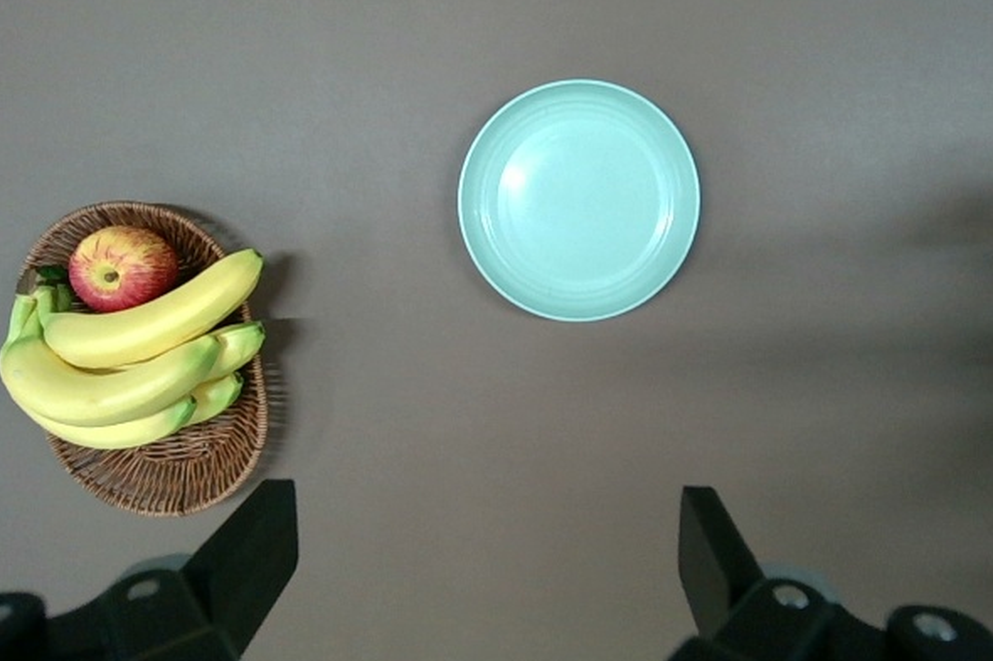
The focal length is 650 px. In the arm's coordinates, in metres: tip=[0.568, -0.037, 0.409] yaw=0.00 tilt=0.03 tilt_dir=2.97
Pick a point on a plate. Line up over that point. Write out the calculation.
Plate: pixel (576, 199)
Spot straight below the gripper: (531, 312)
Error right in the picture ≈ 0.040 m
Error up in the picture ≈ 0.094 m
Picture right, in the arm's axes = (cos(yaw), sin(yaw)) = (cos(0.00), sin(0.00)) = (1.000, 0.000)
Picture up, in the arm's axes = (-sin(yaw), cos(yaw)) = (0.000, 1.000)
Move = error right × picture right + error up × picture up = 0.040 × (1.000, 0.000) + 0.094 × (0.000, 1.000) = (0.040, 0.094) m
Target = tip + move = (0.568, -0.037) + (0.040, 0.094) = (0.608, 0.057) m
Distance to move = √(0.040² + 0.094²) = 0.102 m
Lined up to begin with (within 0.02 m)? 0.102 ≥ 0.02, so no
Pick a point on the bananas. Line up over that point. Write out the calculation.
Bananas: pixel (130, 354)
Spot straight below the gripper: (531, 312)
Error right in the picture ≈ -0.309 m
Error up in the picture ≈ -0.019 m
Picture right, in the arm's axes = (cos(yaw), sin(yaw)) = (cos(0.00), sin(0.00)) = (1.000, 0.000)
Picture up, in the arm's axes = (-sin(yaw), cos(yaw)) = (0.000, 1.000)
Move = error right × picture right + error up × picture up = -0.309 × (1.000, 0.000) + (-0.019) × (0.000, 1.000) = (-0.309, -0.019) m
Target = tip + move = (0.568, -0.037) + (-0.309, -0.019) = (0.259, -0.056) m
Distance to move = √((-0.309)² + (-0.019)²) = 0.310 m
Lined up to begin with (within 0.02 m)? 0.310 ≥ 0.02, so no
